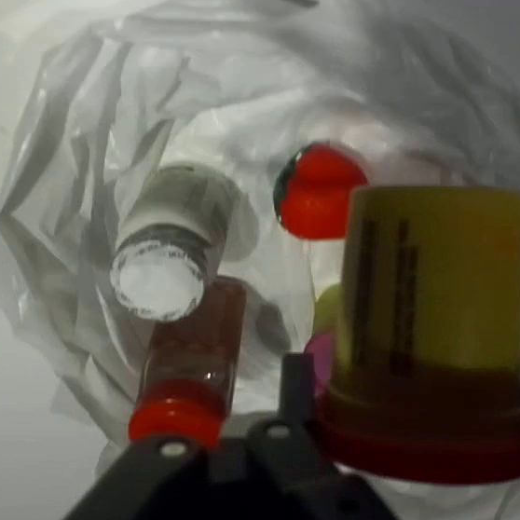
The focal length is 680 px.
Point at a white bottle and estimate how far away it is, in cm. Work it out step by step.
Location: (171, 238)
Opposite edges: (119, 228), (222, 254)
Size in pixels = sqrt((222 - 119)**2 + (254 - 228)**2) = 106 px
Physical size ~ 4.5 cm
Depth = focal length * physical size / size in pixels = 680 * 4.5 / 106 = 28.9 cm
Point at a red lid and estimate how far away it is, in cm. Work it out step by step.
Location: (179, 405)
Opposite edges: (136, 407), (225, 417)
Size in pixels = sqrt((225 - 136)**2 + (417 - 407)**2) = 90 px
Physical size ~ 3.8 cm
Depth = focal length * physical size / size in pixels = 680 * 3.8 / 90 = 28.7 cm
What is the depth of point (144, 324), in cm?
34.5
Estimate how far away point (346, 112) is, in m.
0.32
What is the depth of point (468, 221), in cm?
13.6
